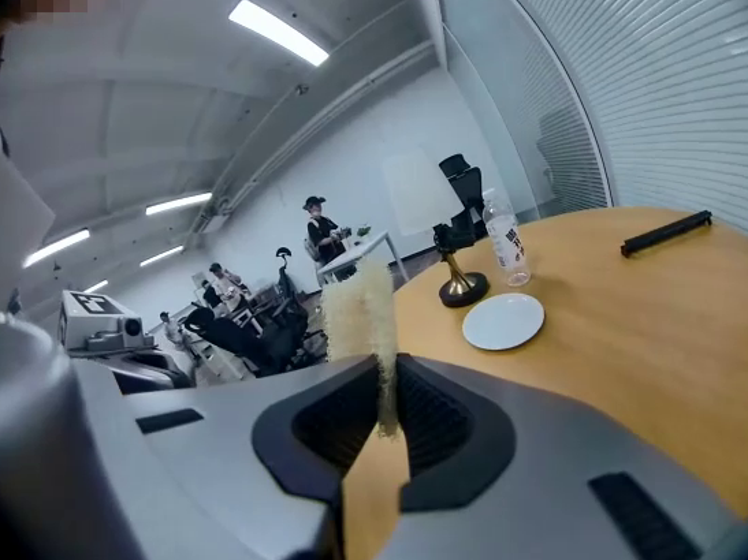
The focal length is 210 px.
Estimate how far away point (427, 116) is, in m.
2.755
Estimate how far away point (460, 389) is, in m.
0.067
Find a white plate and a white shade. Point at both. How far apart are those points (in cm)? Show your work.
White plate: pixel (503, 323), depth: about 35.1 cm
White shade: pixel (424, 196), depth: about 41.1 cm
Difference across the image: about 28.7 cm
Depth difference = 41.1 - 35.1 = 6.0 cm
Distance = sqrt(difference across the image^2 + depth difference^2) = sqrt(28.7^2 + 6.0^2) = 29.3 cm
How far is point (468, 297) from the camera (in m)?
0.468
